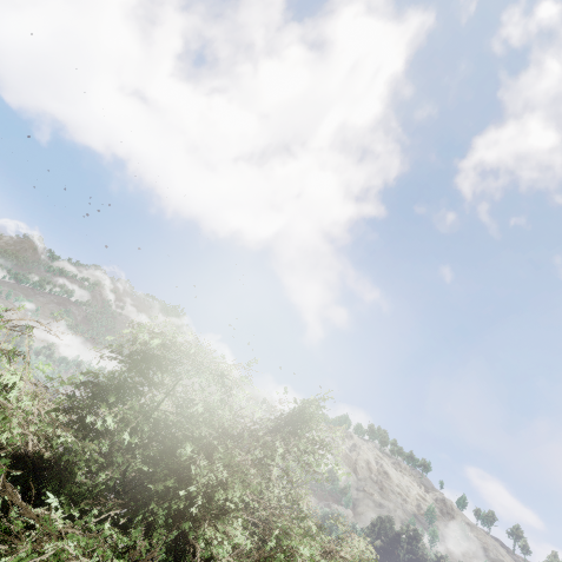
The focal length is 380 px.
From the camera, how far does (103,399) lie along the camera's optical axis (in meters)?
4.05

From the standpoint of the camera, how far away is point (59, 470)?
15.3 ft

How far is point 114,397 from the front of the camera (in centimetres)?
401

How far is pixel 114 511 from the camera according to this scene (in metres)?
4.15

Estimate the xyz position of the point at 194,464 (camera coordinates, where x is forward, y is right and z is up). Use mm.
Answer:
(4186, -961, -1989)

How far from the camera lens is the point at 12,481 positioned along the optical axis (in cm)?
514

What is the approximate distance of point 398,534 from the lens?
76624mm

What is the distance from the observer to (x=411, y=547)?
7499cm

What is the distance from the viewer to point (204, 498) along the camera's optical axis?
13.5 feet

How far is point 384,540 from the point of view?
76.6 meters
